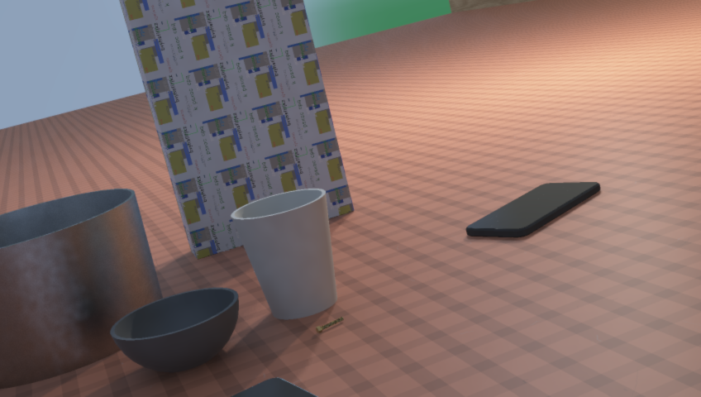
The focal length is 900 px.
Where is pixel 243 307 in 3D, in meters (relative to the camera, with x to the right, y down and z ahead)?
(-0.095, 0.096, 0.802)

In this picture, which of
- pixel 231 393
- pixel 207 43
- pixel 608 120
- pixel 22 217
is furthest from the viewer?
pixel 608 120

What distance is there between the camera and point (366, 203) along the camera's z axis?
1.082 meters

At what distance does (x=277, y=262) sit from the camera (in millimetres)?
722

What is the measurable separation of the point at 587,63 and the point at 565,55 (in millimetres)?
215

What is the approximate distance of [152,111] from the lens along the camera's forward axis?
100.5 cm

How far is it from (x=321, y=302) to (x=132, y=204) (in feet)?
0.647

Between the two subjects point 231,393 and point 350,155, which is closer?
point 231,393

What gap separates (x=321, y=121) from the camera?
1.033 m

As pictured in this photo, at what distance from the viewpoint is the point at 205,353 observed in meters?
0.670

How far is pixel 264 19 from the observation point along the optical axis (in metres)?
0.997

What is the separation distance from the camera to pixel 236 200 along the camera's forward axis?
101.5cm

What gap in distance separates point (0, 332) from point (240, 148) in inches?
14.22

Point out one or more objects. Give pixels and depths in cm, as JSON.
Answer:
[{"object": "cup", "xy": [290, 251], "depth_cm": 71.8}, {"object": "bowl", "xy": [174, 318], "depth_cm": 74.0}, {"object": "phone", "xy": [532, 209], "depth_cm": 85.7}]

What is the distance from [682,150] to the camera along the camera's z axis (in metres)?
0.972

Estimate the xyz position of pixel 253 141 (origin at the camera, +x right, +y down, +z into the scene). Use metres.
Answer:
(-0.109, -0.063, 1.011)

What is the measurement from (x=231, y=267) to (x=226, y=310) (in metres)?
0.274
